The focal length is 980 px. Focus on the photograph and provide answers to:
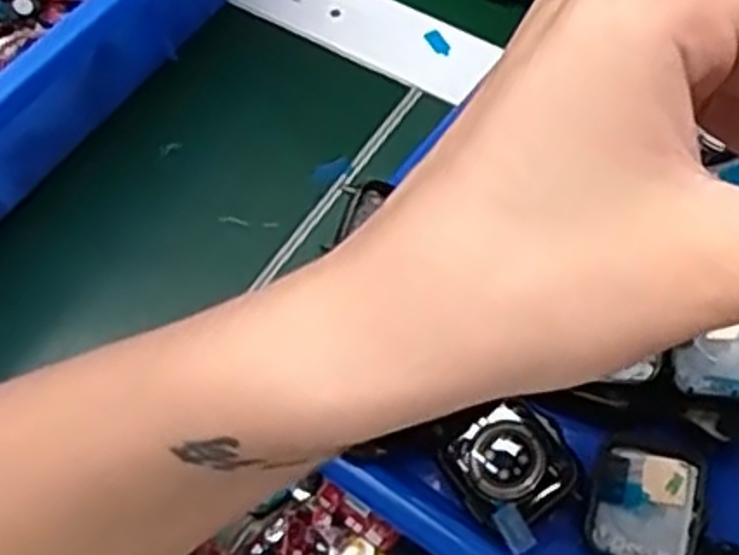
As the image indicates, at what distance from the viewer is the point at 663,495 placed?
317 mm

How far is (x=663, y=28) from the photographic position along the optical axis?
15.6 cm

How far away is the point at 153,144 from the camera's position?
446 millimetres

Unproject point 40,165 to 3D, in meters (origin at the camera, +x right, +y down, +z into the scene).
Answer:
(-0.134, -0.047, 0.435)

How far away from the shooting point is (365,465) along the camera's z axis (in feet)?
1.028

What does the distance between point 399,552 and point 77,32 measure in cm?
23.3

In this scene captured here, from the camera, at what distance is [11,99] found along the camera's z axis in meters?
0.390

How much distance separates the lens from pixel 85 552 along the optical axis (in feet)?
0.786

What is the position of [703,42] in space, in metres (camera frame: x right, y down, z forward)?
(0.057, -0.040, 0.159)

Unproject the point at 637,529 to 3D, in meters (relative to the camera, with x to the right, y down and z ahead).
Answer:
(0.087, 0.082, 0.313)

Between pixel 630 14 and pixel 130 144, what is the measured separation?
0.318 metres

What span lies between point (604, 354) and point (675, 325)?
0.51 inches

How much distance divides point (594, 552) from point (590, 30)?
0.673 feet

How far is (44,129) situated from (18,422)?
0.202 meters

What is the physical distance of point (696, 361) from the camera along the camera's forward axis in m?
0.327

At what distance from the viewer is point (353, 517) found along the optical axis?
1.073 feet

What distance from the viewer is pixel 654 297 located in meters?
0.157

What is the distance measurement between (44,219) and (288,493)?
0.171m
